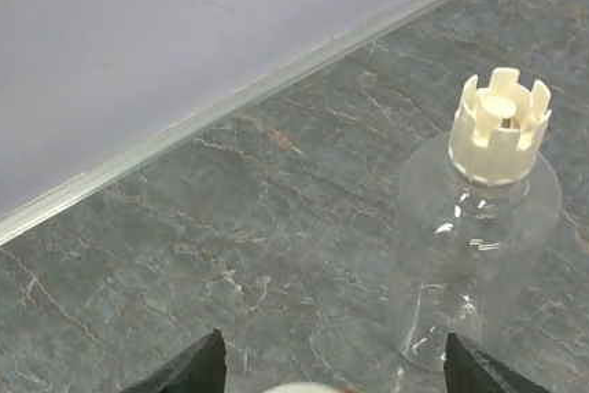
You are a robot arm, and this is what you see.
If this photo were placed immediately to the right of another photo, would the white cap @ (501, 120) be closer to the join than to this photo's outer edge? no
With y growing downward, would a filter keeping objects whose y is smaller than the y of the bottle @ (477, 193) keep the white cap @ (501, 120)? yes
